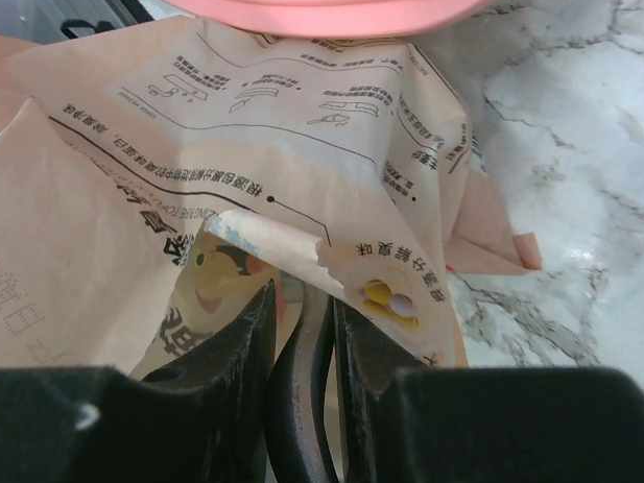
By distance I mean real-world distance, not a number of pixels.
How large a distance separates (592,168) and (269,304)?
0.593 ft

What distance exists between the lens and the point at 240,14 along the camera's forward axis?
0.20 m

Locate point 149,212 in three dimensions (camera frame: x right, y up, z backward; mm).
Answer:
(-59, 10, -139)

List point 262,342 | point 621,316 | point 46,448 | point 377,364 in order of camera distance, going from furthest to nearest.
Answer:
1. point 621,316
2. point 262,342
3. point 377,364
4. point 46,448

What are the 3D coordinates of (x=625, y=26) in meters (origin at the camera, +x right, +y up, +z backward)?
(0.137, 0.097, -0.183)

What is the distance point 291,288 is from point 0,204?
93 millimetres

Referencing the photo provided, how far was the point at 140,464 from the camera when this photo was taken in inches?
1.79

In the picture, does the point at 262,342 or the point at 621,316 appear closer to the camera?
the point at 262,342

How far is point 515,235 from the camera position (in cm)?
23.5

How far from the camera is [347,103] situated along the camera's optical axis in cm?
16.1

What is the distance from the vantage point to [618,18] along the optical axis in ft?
0.60

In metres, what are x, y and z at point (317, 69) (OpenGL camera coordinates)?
(-0.002, 0.077, -0.183)

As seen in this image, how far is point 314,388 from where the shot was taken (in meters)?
0.10

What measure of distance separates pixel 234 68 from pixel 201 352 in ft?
0.51

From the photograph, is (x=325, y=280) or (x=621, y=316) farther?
(x=621, y=316)

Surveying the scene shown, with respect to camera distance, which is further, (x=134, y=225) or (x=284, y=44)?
(x=284, y=44)

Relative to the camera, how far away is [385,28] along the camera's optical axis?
0.544ft

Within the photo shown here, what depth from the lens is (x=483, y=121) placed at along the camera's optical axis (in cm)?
23.0

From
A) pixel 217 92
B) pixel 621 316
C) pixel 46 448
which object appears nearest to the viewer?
pixel 46 448

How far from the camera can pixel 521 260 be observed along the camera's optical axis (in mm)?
235

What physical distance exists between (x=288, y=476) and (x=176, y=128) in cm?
13.9

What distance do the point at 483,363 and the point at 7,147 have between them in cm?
27.2

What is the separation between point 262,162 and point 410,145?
0.06 m
